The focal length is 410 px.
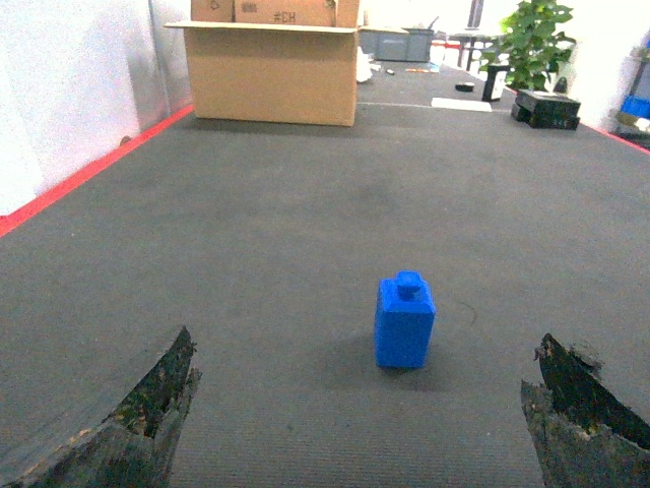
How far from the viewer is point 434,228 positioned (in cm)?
64.4

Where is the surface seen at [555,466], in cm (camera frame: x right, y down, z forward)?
(4.8, 4.6, 8.9)

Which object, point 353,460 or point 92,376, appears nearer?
point 353,460

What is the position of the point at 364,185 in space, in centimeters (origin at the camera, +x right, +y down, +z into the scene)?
(5.8, -13.2, 78.5)

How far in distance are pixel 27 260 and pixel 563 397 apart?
0.62m

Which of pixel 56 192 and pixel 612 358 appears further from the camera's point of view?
pixel 56 192

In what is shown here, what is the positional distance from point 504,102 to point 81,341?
1.65 m

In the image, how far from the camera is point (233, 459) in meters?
0.31

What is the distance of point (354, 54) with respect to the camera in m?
1.03

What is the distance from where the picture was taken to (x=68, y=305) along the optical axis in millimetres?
450

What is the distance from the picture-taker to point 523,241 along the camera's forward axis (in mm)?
618

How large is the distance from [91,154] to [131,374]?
93.2 cm

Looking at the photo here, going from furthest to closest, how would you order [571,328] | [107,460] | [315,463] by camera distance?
[571,328]
[315,463]
[107,460]

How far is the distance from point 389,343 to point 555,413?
0.930 ft

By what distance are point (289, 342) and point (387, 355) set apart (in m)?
0.10

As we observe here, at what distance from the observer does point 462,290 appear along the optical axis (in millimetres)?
499

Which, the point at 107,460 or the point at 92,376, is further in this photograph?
the point at 92,376

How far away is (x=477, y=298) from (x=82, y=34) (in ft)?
2.91

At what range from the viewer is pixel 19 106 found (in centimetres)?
66.4

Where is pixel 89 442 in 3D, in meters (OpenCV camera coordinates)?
(-0.037, 0.029, 0.063)

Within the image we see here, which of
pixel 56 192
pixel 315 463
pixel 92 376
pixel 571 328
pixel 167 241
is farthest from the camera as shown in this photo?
pixel 56 192

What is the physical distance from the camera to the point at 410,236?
0.62 m

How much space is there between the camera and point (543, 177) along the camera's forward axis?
87.0 cm
